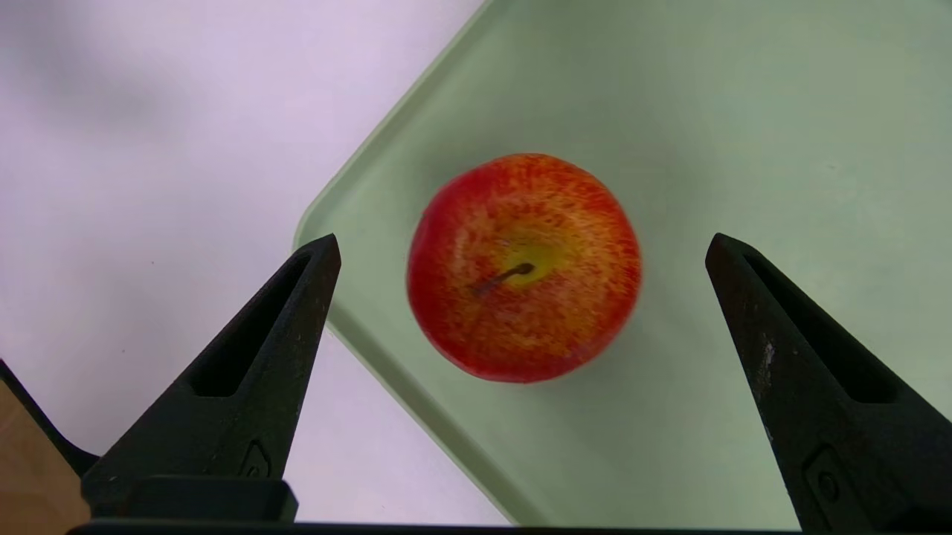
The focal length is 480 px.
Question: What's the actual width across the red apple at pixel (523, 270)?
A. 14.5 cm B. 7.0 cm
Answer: B. 7.0 cm

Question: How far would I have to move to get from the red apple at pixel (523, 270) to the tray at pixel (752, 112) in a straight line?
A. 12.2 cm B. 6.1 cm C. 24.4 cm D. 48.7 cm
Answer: A. 12.2 cm

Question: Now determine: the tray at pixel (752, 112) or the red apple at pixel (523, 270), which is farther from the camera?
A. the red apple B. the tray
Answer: B. the tray

